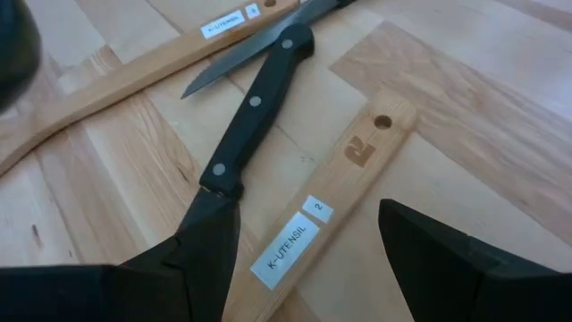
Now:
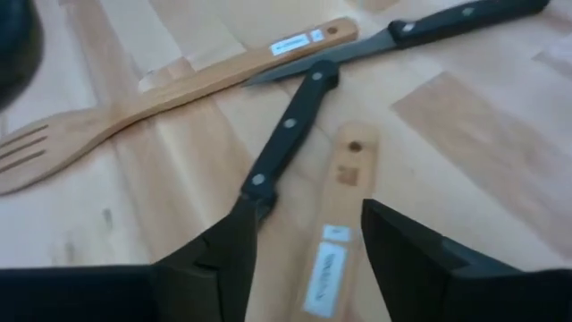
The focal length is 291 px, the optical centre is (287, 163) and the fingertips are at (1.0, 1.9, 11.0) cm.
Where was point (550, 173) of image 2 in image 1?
[504, 119]
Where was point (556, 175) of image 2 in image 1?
[509, 120]
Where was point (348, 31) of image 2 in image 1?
[287, 2]
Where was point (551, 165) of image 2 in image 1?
[504, 109]
